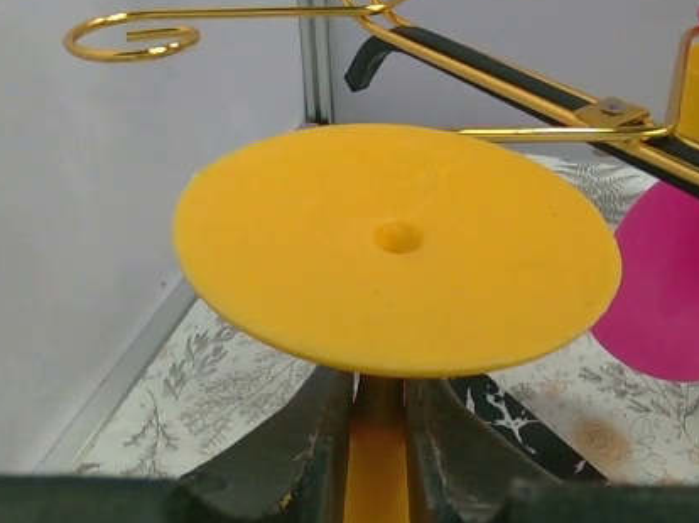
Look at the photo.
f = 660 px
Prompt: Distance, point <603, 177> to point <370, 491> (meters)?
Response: 0.650 m

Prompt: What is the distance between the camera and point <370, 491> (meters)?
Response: 0.118 m

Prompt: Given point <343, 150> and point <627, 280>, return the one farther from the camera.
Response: point <627, 280>

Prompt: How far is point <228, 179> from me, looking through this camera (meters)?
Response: 0.120 m

